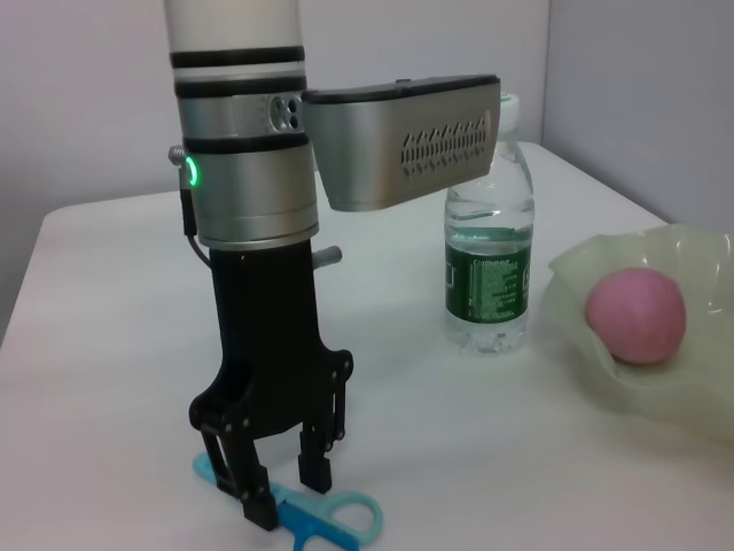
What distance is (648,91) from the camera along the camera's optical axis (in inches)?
27.26

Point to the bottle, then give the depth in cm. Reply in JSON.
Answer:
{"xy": [490, 277], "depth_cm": 47.2}

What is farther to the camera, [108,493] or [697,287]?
[697,287]

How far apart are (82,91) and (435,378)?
1.704ft

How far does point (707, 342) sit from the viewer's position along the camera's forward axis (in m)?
0.505

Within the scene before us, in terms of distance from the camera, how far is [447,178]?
0.332 metres

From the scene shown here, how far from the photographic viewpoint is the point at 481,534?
369 millimetres

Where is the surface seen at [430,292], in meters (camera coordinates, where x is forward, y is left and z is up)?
(0.593, -0.048, -0.013)

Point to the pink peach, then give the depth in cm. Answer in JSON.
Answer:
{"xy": [638, 317], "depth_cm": 46.0}

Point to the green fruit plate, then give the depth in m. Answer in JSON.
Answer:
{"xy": [699, 386], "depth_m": 0.383}

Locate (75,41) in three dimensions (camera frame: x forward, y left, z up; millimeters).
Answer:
(728, 311, 244)

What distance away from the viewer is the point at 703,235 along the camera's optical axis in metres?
0.539

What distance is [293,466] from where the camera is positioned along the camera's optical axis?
1.373ft

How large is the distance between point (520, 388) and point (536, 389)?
11 millimetres

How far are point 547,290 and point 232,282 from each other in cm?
25.2

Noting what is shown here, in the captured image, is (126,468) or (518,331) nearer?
(126,468)

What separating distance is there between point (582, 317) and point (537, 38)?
50.4cm

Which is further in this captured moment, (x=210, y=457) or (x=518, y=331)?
(x=518, y=331)

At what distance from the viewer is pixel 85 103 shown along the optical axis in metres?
0.759

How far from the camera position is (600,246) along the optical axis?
535 millimetres
